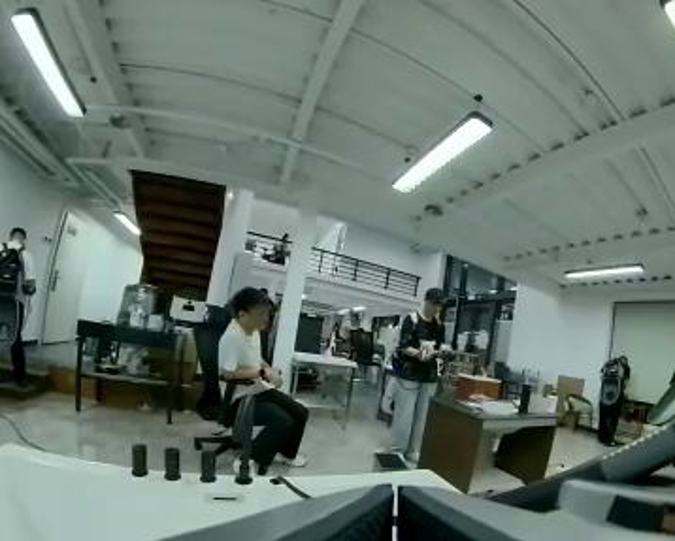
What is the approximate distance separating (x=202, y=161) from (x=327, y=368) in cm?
285.2

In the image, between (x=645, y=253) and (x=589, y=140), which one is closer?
(x=589, y=140)

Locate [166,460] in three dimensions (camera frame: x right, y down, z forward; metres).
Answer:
(-0.511, 0.497, 0.650)

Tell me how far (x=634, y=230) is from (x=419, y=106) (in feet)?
10.128

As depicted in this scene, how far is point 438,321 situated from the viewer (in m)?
2.343

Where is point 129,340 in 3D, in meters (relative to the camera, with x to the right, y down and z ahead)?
(-2.039, 0.559, 2.494)

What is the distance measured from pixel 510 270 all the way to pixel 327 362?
11.820ft

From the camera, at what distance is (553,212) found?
2925mm

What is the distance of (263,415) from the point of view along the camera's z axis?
176.4 centimetres

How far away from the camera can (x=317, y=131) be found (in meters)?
2.831

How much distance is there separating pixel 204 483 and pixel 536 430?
1.988 metres

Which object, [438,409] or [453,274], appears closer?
[438,409]

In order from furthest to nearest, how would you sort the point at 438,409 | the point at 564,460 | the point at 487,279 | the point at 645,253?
the point at 487,279 → the point at 645,253 → the point at 564,460 → the point at 438,409

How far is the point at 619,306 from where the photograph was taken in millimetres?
3700

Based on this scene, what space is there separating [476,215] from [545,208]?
89.1 cm

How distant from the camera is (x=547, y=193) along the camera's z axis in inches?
104.74

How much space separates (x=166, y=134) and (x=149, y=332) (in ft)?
7.128

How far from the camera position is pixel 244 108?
8.699 feet

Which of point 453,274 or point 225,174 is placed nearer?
point 225,174

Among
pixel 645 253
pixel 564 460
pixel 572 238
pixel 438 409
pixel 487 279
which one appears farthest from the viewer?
pixel 487 279

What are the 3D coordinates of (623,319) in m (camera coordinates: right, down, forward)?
(5.094, 0.569, 3.567)

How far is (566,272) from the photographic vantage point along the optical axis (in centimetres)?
365.9

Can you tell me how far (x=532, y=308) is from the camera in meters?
4.885
